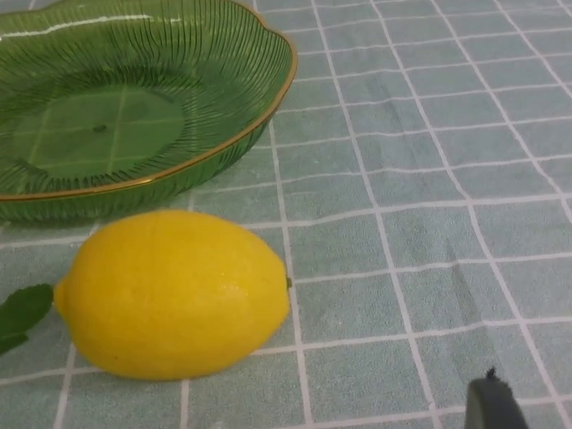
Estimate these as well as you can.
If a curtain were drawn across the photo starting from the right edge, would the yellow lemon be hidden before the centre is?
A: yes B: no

B

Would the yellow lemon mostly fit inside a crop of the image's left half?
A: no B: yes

B

